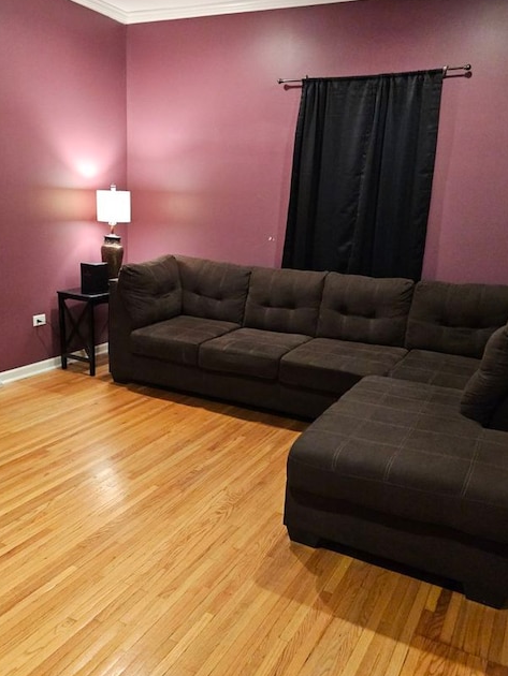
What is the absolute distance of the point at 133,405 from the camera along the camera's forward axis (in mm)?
3857

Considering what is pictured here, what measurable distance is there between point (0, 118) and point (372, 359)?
9.58 ft

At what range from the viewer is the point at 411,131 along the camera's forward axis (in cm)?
406

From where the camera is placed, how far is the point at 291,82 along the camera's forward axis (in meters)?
4.38

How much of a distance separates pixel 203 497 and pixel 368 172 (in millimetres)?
2636

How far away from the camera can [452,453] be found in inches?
85.9

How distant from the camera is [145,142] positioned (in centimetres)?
504

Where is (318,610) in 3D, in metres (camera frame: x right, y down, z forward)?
(0.23, 0.96, 2.01)

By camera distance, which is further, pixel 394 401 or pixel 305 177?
pixel 305 177

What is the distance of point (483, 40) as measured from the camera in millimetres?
3830

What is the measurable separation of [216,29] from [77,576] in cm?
414

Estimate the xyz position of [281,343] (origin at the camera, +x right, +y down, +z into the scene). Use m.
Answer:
(0.18, 0.04, 3.83)

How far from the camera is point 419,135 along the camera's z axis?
405cm

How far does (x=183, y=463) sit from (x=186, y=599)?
1.07 m

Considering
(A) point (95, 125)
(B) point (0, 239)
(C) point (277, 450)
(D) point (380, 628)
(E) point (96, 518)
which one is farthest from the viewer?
(A) point (95, 125)

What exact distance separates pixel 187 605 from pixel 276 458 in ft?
4.14

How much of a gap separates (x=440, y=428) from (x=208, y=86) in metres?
3.50

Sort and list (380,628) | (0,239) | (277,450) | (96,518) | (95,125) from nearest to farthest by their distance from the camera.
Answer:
(380,628) < (96,518) < (277,450) < (0,239) < (95,125)

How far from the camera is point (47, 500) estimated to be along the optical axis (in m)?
2.60

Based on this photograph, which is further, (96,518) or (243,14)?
(243,14)

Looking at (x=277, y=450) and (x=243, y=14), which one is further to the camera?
(x=243, y=14)

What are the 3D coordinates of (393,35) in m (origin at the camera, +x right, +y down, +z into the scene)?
(0.93, -2.03, 4.05)

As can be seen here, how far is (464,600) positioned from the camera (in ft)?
6.88
